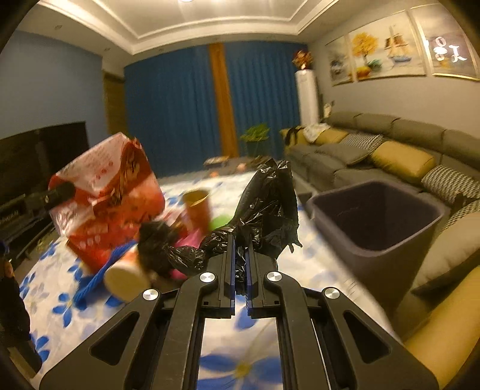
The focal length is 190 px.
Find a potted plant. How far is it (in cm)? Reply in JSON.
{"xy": [255, 137], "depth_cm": 149.9}
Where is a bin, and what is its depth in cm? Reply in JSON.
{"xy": [377, 226], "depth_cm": 37.5}
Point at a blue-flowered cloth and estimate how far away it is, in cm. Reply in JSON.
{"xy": [239, 352], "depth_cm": 15.1}
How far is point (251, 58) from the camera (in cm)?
272.0
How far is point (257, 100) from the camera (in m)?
3.045
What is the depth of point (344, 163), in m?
1.537
